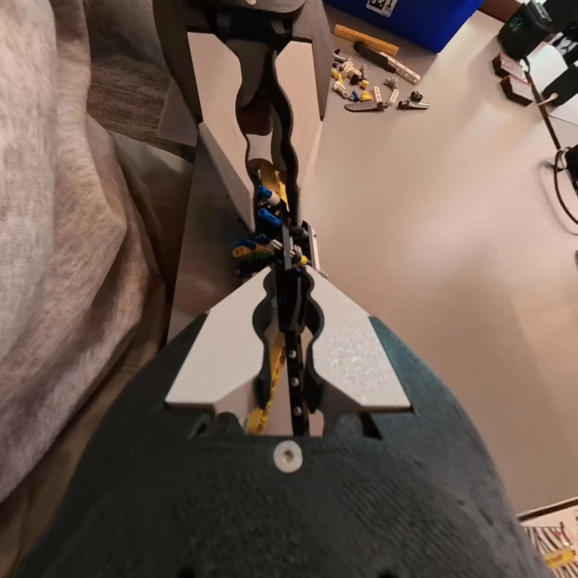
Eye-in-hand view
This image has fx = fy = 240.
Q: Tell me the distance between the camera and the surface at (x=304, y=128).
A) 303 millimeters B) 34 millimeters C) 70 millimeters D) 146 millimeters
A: D
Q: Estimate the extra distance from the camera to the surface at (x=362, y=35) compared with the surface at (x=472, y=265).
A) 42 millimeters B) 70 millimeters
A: B
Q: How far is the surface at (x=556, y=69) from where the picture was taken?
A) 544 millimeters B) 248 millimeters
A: A
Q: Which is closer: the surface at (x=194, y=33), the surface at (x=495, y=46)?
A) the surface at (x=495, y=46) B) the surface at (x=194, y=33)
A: B
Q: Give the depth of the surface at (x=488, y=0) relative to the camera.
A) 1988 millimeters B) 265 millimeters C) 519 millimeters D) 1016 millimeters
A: C
